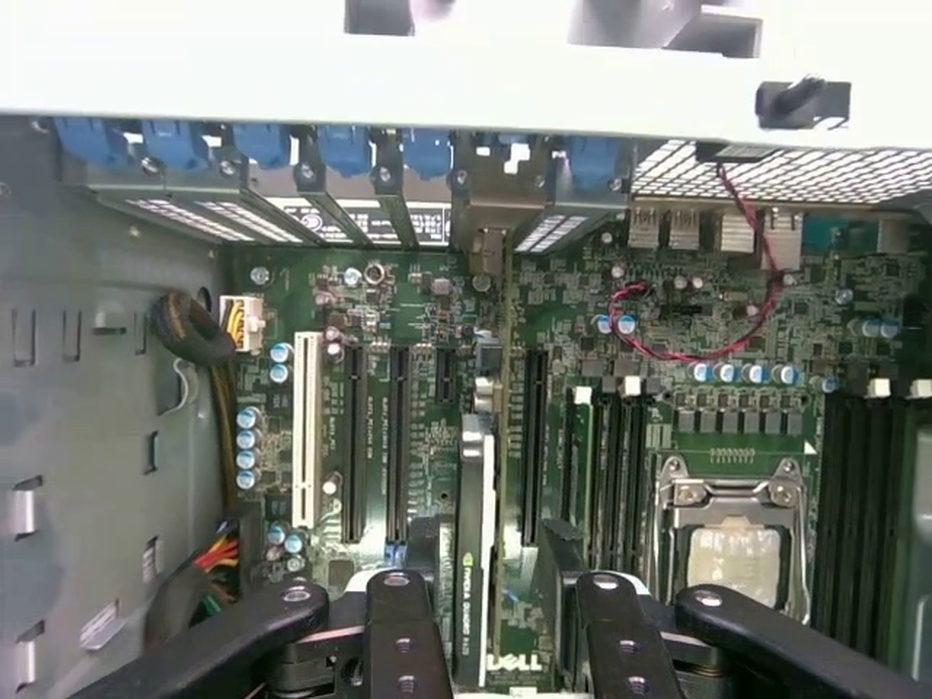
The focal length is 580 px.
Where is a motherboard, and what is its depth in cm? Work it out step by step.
Pixel: (626, 386)
Endpoints: (237, 481), (823, 433)
Size in pixels = √((823 − 237)² + (481 − 433)²) = 588 px
Physical size ≈ 27.4 cm
Depth = focal length × physical size ÷ size in pixels = 580 × 27.4 ÷ 588 = 27.0 cm
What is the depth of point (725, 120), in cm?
11.2
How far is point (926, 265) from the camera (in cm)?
26.8
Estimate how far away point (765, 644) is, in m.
0.088
